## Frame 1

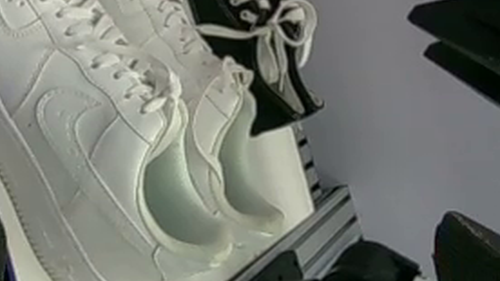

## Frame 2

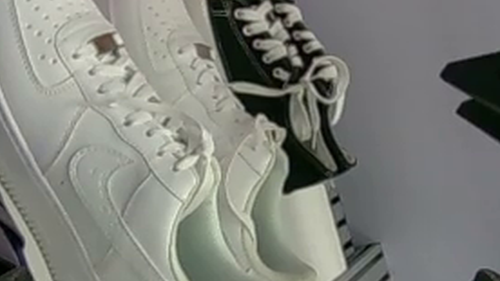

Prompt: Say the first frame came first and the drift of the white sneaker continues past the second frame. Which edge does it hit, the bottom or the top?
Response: The bottom

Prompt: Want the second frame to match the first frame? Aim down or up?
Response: Down

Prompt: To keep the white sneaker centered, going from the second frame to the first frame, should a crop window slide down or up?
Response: Up

